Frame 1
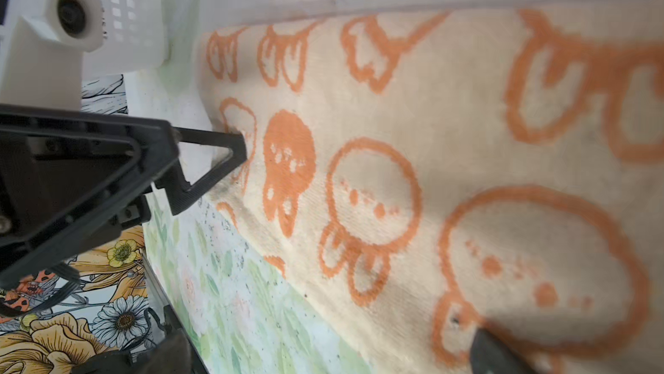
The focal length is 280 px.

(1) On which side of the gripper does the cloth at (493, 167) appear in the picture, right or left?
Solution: Right
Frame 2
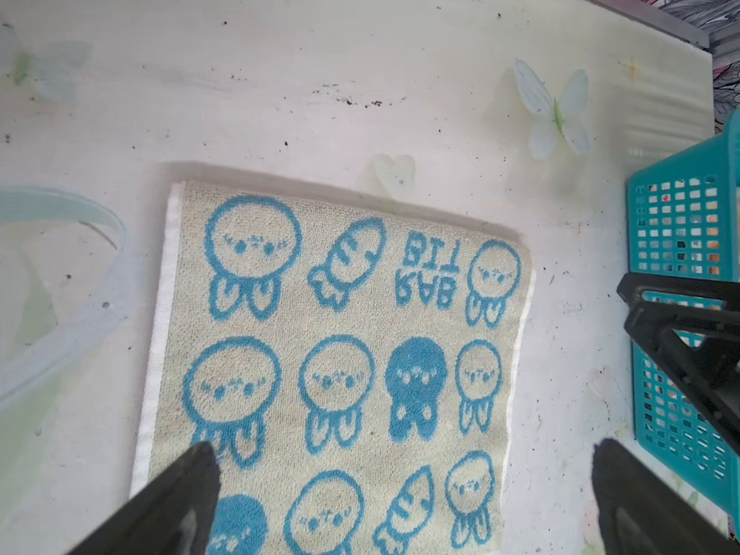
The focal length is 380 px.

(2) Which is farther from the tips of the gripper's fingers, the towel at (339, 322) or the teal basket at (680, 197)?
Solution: The teal basket
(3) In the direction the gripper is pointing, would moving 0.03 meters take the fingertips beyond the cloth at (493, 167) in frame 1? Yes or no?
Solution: Yes
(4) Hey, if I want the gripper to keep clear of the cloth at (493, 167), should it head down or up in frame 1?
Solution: Down
